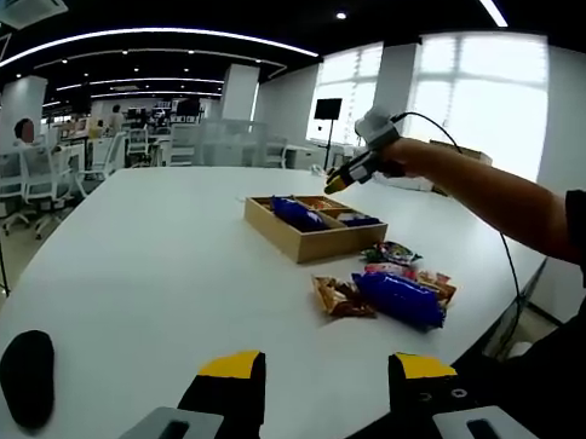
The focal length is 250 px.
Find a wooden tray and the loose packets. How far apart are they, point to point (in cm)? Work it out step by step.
Wooden tray: at (311, 243), depth ≈ 37.2 cm
Loose packets: at (388, 286), depth ≈ 27.8 cm
Offset in the image plane ≈ 10.1 cm
Depth offset = 37.2 - 27.8 = 9.4 cm
Distance = sqrt(offset in the image plane^2 + depth offset^2) = sqrt(10.1^2 + 9.4^2) = 13.8 cm
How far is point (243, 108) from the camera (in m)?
4.954
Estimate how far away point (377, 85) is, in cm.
306.4
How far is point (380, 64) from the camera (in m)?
2.946
